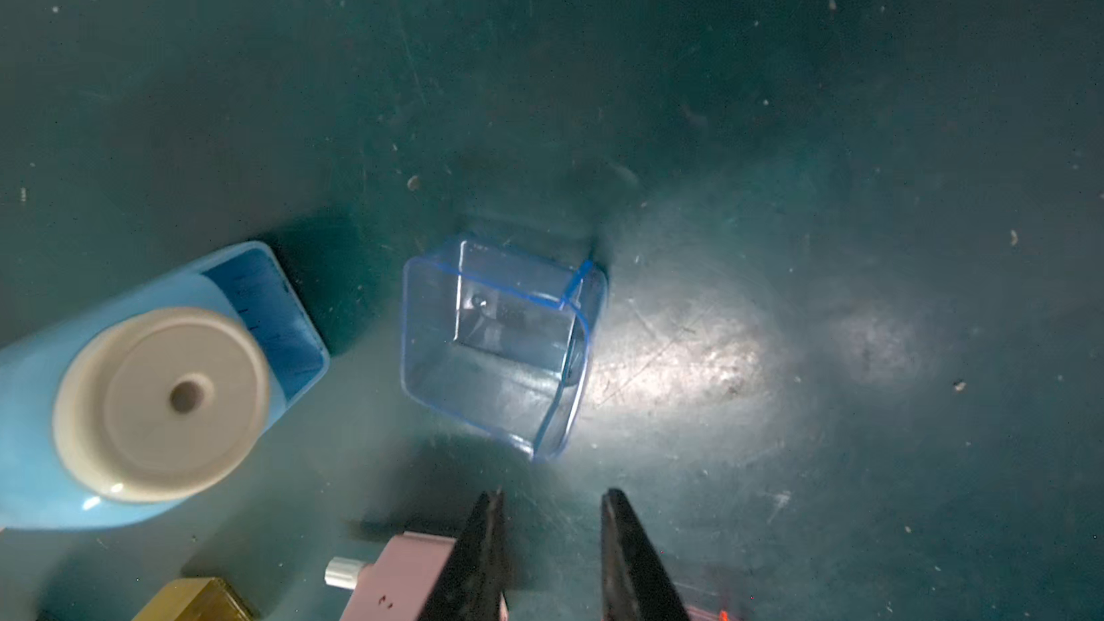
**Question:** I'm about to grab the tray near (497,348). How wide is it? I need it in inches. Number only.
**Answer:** 3.0

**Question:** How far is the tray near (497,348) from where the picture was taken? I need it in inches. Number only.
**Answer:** 6.8

